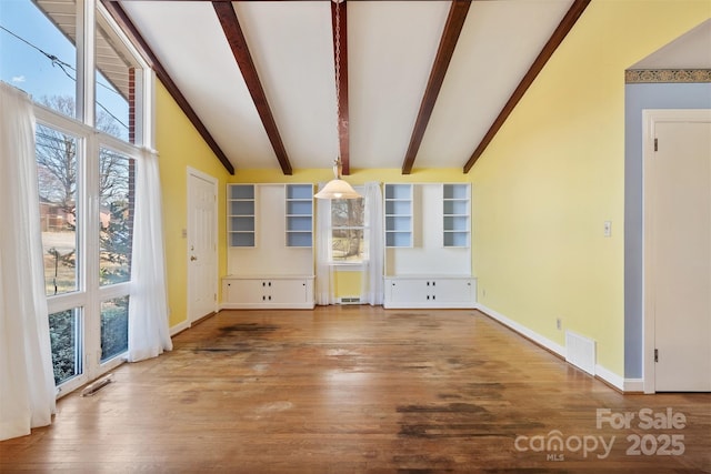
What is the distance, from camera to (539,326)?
3654 mm

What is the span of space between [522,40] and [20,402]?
16.9ft

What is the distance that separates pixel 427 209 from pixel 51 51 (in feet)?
16.8

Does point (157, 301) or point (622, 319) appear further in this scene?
point (157, 301)

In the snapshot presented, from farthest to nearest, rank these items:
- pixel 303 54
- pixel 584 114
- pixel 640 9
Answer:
pixel 303 54, pixel 584 114, pixel 640 9

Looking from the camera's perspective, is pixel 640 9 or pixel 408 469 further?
pixel 640 9

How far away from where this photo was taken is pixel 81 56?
110 inches

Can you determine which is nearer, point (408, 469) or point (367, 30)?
point (408, 469)

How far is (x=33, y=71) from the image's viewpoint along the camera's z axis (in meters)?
2.37

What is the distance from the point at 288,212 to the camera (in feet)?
19.1

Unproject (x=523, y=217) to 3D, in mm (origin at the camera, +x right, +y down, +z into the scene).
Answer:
(2131, -253, 3988)

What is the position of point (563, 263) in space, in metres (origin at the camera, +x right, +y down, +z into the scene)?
(2.13, 0.27, 3.23)

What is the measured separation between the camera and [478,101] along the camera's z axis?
165 inches

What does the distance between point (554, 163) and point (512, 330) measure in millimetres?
2207

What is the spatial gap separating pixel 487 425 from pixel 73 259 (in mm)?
3509

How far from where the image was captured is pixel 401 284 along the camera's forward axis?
5492mm

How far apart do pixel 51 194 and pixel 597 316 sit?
469 cm

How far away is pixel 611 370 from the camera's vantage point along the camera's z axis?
8.63ft

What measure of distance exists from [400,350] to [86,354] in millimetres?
2971

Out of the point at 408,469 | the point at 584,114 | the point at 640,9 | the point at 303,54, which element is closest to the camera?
the point at 408,469

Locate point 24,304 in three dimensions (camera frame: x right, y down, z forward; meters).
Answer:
(-2.17, 0.45, 2.07)

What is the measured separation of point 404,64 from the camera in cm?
363

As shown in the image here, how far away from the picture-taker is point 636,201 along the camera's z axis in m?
2.49
